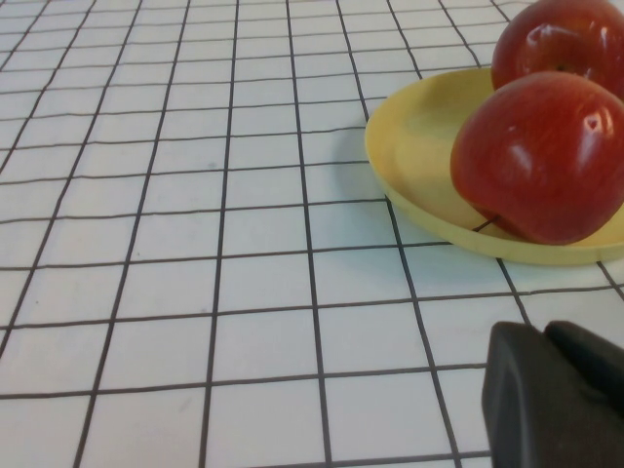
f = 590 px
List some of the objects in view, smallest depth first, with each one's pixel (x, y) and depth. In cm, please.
1. red apple: [541, 157], 24.7 cm
2. red apple: [585, 38], 31.3 cm
3. yellow plate: [409, 138], 36.9 cm

